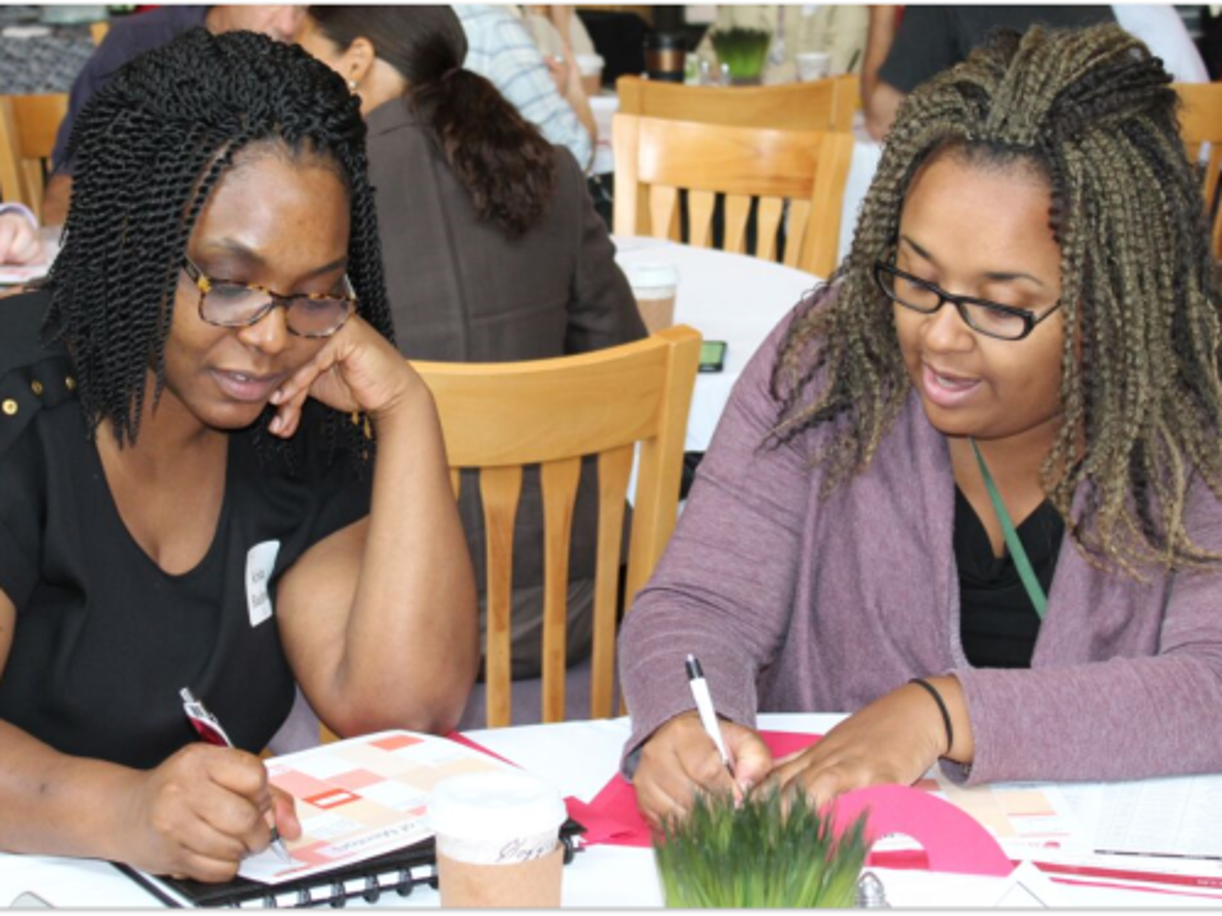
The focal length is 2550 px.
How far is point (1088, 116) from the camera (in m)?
2.004
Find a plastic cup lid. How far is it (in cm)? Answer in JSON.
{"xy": [495, 807], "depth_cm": 151.5}
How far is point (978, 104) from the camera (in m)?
2.030
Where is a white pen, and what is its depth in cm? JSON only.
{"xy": [221, 740], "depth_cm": 175.4}
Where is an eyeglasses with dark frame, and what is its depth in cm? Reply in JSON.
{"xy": [963, 304], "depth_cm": 197.6}
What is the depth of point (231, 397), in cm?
191.4
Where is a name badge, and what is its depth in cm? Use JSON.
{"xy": [260, 581], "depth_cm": 204.5}
